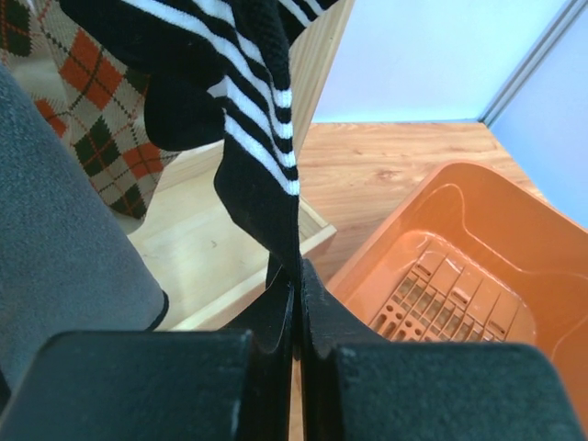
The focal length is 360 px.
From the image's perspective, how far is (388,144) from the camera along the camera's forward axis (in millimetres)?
745

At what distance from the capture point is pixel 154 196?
0.525m

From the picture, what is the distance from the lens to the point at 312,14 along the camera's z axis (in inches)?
6.99

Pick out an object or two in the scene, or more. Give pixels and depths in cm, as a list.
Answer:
- striped sock [253,175]: 10.2 cm
- basket [478,239]: 54.8 cm

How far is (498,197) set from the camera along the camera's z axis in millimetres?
495

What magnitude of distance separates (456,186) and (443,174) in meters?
0.048

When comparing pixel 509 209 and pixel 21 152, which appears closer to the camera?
pixel 21 152

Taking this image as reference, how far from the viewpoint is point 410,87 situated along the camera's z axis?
0.760 m

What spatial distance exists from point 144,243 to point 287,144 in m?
0.447

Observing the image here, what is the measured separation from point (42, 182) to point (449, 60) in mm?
787

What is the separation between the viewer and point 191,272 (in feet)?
1.537

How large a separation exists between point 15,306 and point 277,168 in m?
0.150

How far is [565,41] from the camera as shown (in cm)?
74.3

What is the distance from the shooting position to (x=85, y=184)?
177 millimetres

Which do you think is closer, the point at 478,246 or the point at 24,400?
the point at 24,400

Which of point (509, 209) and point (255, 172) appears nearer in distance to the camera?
point (255, 172)

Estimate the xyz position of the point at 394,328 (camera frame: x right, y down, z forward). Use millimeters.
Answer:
(122, 137, 463)

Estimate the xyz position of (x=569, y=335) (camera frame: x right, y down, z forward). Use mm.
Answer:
(347, 145, 457)
